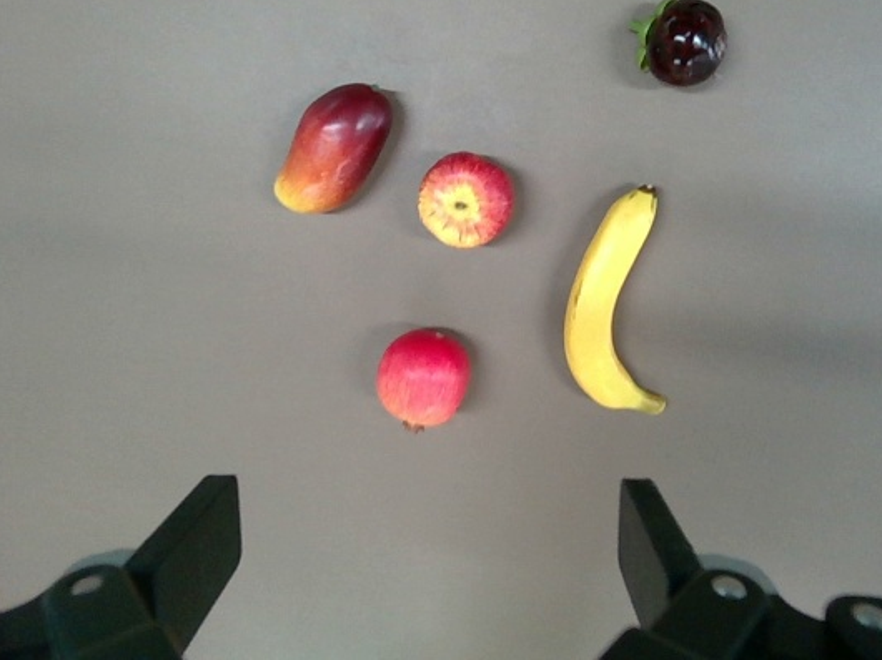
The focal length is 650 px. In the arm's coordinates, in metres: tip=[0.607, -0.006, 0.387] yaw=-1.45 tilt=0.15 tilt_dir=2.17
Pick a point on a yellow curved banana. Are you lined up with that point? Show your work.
Yellow curved banana: pixel (599, 373)
Spot straight below the gripper: (518, 268)
Error right in the picture ≈ 0.067 m
Error up in the picture ≈ -0.083 m
Picture right, in the arm's axes = (cos(yaw), sin(yaw)) = (cos(-1.45), sin(-1.45)) = (0.121, -0.993)
Picture up, in the arm's axes = (-sin(yaw), cos(yaw)) = (0.993, 0.121)
Move = error right × picture right + error up × picture up = 0.067 × (0.121, -0.993) + (-0.083) × (0.993, 0.121) = (-0.074, -0.077) m
Target = tip + move = (0.607, -0.006) + (-0.074, -0.077) = (0.533, -0.083) m
Distance to move = √((-0.074)² + (-0.077)²) = 0.107 m
Lined up (within 0.02 m)? 0.107 ≥ 0.02, so no
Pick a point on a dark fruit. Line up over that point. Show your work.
Dark fruit: pixel (684, 37)
Spot straight below the gripper: (518, 268)
Error right in the picture ≈ 0.122 m
Error up in the picture ≈ 0.174 m
Picture right, in the arm's axes = (cos(yaw), sin(yaw)) = (cos(-1.45), sin(-1.45)) = (0.121, -0.993)
Picture up, in the arm's axes = (-sin(yaw), cos(yaw)) = (0.993, 0.121)
Move = error right × picture right + error up × picture up = 0.122 × (0.121, -0.993) + 0.174 × (0.993, 0.121) = (0.188, -0.100) m
Target = tip + move = (0.607, -0.006) + (0.188, -0.100) = (0.795, -0.106) m
Distance to move = √(0.188² + (-0.100)²) = 0.213 m
Lined up before the move (within 0.02 m)? 0.213 ≥ 0.02, so no
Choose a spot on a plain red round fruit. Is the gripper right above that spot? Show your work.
Plain red round fruit: pixel (425, 368)
Spot straight below the gripper: (518, 268)
Error right in the picture ≈ -0.072 m
Error up in the picture ≈ -0.072 m
Picture right, in the arm's axes = (cos(yaw), sin(yaw)) = (cos(-1.45), sin(-1.45)) = (0.121, -0.993)
Picture up, in the arm's axes = (-sin(yaw), cos(yaw)) = (0.993, 0.121)
Move = error right × picture right + error up × picture up = -0.072 × (0.121, -0.993) + (-0.072) × (0.993, 0.121) = (-0.080, 0.063) m
Target = tip + move = (0.607, -0.006) + (-0.080, 0.063) = (0.527, 0.057) m
Distance to move = √((-0.080)² + 0.063²) = 0.102 m
Lined up (within 0.02 m)? 0.102 ≥ 0.02, so no
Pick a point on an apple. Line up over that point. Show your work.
Apple: pixel (466, 193)
Spot straight below the gripper: (518, 268)
Error right in the picture ≈ -0.034 m
Error up in the picture ≈ 0.067 m
Picture right, in the arm's axes = (cos(yaw), sin(yaw)) = (cos(-1.45), sin(-1.45)) = (0.121, -0.993)
Picture up, in the arm's axes = (-sin(yaw), cos(yaw)) = (0.993, 0.121)
Move = error right × picture right + error up × picture up = -0.034 × (0.121, -0.993) + 0.067 × (0.993, 0.121) = (0.062, 0.042) m
Target = tip + move = (0.607, -0.006) + (0.062, 0.042) = (0.669, 0.036) m
Distance to move = √(0.062² + 0.042²) = 0.075 m
Lined up before the move (within 0.02 m)? 0.075 ≥ 0.02, so no
